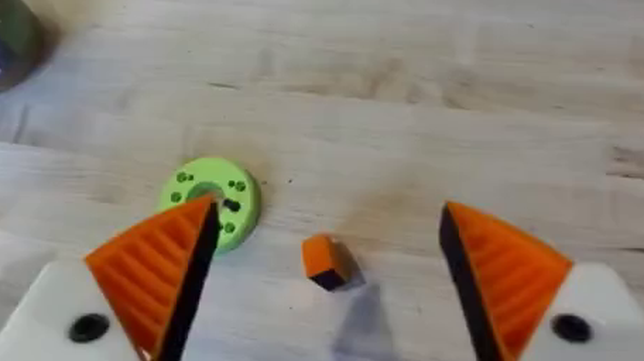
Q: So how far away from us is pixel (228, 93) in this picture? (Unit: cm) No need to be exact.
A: 51 cm
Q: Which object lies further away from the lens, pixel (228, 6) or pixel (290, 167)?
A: pixel (228, 6)
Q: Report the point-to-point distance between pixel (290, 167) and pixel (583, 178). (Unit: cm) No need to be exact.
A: 25 cm
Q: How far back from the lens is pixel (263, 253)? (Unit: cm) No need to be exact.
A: 45 cm
